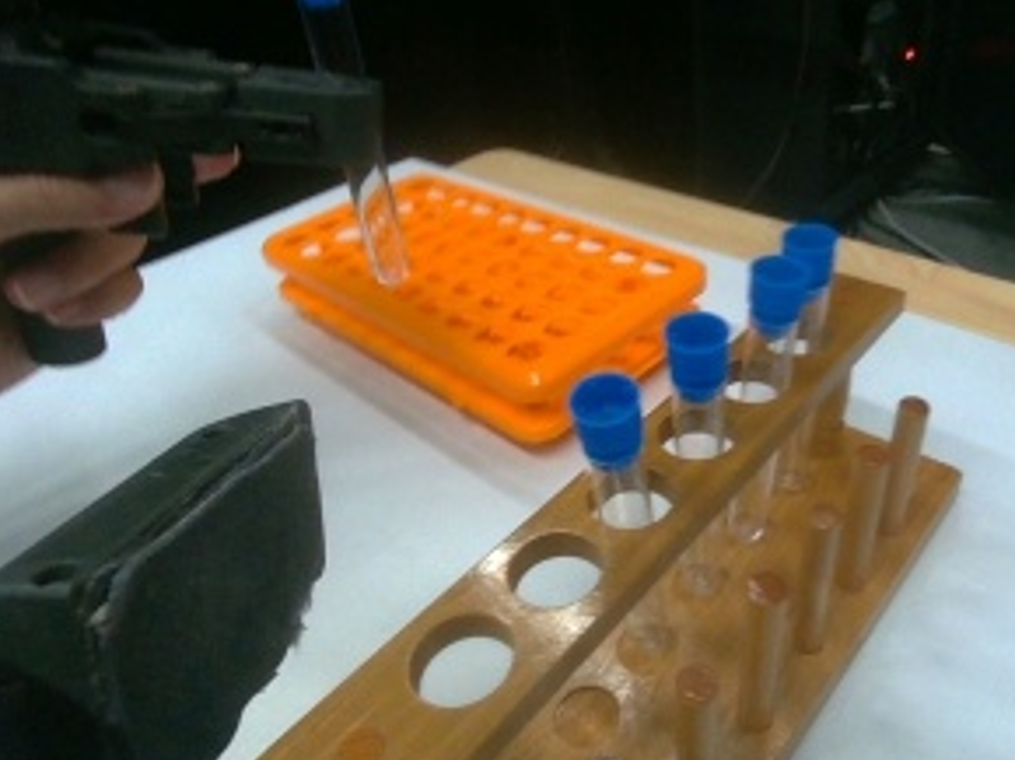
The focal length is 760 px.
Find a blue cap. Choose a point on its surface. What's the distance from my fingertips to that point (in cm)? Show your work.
Where the fingertips would meet: pixel (671, 432), depth ~ 11.2 cm
Blue cap: pixel (698, 334), depth ~ 19.2 cm
Ahead = object depth - fingertip depth = 19.2 - 11.2 = 8.0 cm
Right of the fingertips ~ 1.3 cm
Down from the fingertips ~ -2.0 cm
Straight-line distance = sqrt(ahead**2 + right**2 + down**2) = sqrt(8.0**2 + 1.3**2 + (-2.0)**2) = 8.3 cm
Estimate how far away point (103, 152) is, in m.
0.21
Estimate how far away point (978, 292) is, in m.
0.46
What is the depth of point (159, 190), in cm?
23.0
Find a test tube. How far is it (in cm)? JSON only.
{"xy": [383, 222], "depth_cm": 25.9}
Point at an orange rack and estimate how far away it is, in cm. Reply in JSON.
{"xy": [537, 299], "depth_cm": 36.1}
